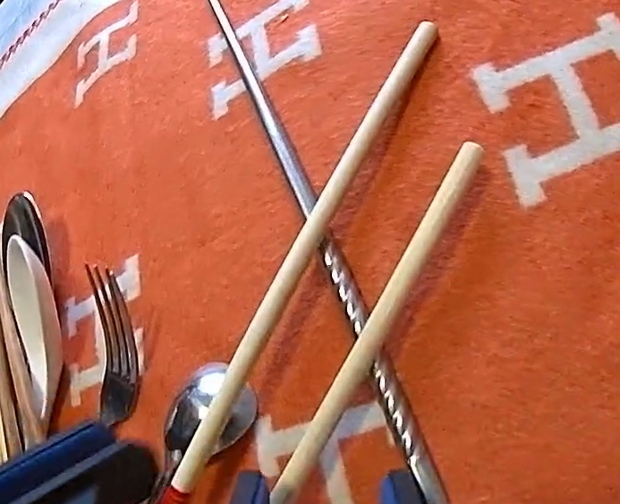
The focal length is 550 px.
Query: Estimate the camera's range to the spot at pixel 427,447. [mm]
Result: around 120 mm
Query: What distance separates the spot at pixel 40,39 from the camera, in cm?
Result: around 31.6 cm
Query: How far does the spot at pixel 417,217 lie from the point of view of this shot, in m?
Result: around 0.139 m
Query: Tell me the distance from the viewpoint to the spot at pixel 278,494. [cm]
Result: around 13.0 cm
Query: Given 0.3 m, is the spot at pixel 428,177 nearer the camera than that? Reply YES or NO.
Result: YES
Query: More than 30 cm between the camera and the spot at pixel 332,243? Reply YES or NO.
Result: NO
